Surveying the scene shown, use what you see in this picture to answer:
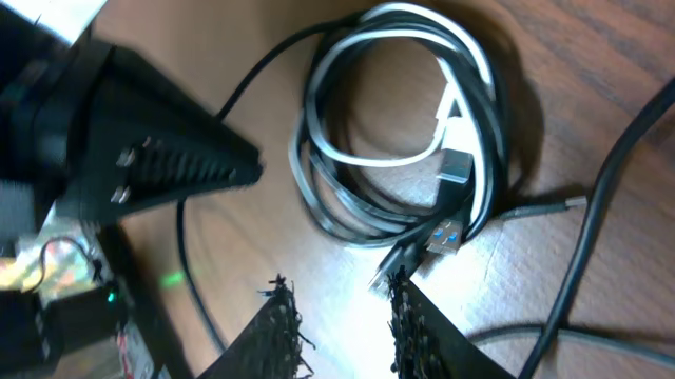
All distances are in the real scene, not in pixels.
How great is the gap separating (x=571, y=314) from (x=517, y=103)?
91 mm

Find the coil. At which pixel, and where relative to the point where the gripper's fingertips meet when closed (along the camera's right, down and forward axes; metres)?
(401, 137), offset (0.036, -0.062, 0.086)

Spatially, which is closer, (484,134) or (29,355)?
(484,134)

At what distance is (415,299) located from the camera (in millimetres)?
79

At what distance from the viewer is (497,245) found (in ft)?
0.511

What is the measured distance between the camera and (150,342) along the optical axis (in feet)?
1.209

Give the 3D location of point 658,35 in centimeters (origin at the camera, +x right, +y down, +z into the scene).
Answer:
(11.1, -5.2, 11.7)

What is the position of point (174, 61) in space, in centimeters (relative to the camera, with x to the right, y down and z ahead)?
(-15.0, -11.9, 32.0)

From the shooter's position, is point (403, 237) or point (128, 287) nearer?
point (403, 237)

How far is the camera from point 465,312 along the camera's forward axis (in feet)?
0.552

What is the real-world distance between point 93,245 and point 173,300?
15.4cm

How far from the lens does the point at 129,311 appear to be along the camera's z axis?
1.260ft

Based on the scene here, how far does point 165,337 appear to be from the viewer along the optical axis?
0.381 m

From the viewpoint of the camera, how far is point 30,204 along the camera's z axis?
11.1cm

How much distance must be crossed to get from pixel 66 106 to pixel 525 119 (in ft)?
0.567

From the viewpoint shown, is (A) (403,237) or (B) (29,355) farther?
(B) (29,355)

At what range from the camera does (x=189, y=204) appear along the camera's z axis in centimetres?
32.8

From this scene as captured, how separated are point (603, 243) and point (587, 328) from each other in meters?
0.036
